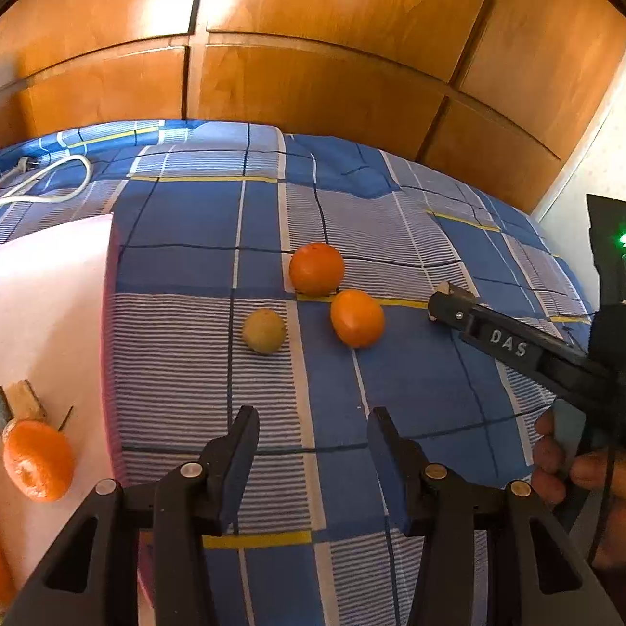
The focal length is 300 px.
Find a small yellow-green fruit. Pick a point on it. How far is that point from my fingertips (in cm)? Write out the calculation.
Where the fingertips would meet: pixel (311, 412), depth ≈ 13.1 cm
Small yellow-green fruit: pixel (265, 327), depth ≈ 16.9 cm
Ahead = object depth − fingertip depth = 16.9 − 13.1 = 3.8 cm
Right of the fingertips ≈ -2.7 cm
Down from the fingertips ≈ -4.0 cm
Straight-line distance = √(ahead² + right² + down²) = √(3.8² + (-2.7)² + (-4.0)²) = 6.1 cm
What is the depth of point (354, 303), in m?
0.183
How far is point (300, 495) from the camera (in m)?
0.136
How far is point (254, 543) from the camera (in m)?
0.116
